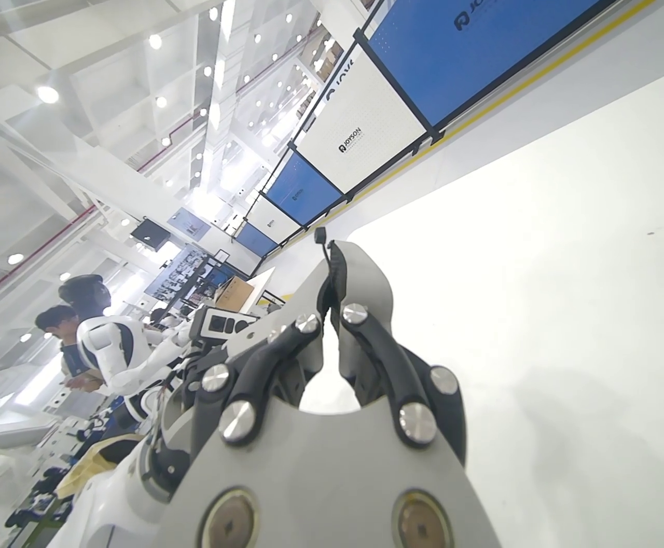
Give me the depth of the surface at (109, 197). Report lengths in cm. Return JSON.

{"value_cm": 327.0}

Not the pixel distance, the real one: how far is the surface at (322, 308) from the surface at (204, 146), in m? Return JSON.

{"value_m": 6.292}

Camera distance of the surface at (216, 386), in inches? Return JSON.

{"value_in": 2.7}

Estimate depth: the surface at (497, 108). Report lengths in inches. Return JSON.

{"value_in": 72.0}

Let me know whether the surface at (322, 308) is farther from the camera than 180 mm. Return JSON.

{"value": false}

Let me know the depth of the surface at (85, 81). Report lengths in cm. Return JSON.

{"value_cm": 288.4}

